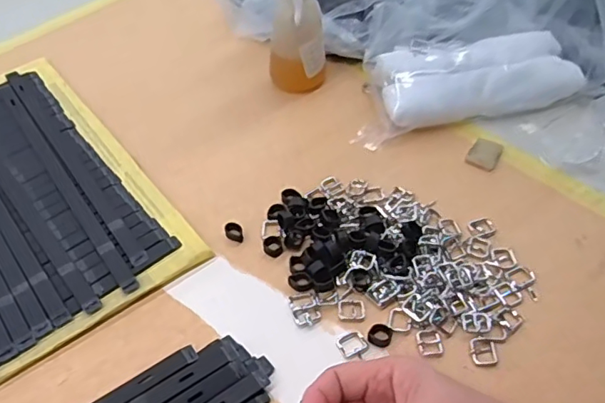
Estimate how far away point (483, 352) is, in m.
0.411
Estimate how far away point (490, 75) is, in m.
0.556
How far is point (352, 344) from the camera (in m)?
0.423
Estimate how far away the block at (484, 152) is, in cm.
53.8
